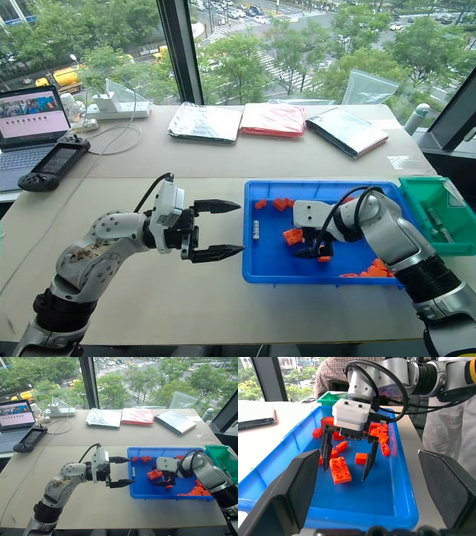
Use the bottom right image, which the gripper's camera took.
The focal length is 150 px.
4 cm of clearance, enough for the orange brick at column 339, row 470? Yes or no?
Yes
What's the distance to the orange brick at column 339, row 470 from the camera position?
~10.4 in
